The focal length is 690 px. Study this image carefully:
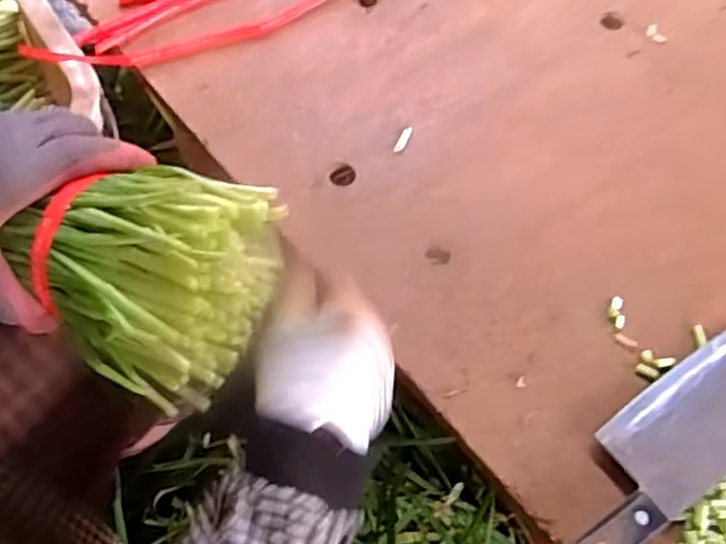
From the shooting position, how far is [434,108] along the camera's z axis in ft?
1.954

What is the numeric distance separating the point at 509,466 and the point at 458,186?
219 mm

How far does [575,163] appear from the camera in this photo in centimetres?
58.1

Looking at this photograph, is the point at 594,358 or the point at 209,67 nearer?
the point at 594,358

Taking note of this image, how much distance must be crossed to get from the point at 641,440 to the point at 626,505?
0.153 feet

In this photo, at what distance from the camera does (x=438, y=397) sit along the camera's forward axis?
0.469m

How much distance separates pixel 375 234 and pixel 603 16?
307 mm

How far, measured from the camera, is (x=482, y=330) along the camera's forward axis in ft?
1.637

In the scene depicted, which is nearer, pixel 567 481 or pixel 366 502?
pixel 567 481

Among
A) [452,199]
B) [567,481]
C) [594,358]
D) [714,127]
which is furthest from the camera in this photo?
[714,127]

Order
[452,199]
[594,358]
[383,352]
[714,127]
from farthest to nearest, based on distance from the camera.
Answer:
[714,127] → [452,199] → [594,358] → [383,352]

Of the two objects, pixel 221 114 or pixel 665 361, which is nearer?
pixel 665 361

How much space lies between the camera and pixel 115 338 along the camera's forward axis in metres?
0.319

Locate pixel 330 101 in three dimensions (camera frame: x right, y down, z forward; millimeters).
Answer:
(-31, -135, 592)

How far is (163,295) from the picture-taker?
310mm

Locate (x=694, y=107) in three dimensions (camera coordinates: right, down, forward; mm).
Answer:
(256, -123, 621)

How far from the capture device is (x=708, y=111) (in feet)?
2.030

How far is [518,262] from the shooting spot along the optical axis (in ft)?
1.746

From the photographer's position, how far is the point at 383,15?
25.44 inches

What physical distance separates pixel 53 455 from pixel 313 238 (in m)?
0.241

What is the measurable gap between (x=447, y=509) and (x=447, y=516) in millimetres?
12

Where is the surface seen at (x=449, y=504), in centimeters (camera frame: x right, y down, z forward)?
(7.6, 21.2, 61.4)

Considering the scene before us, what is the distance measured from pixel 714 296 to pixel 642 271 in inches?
2.03
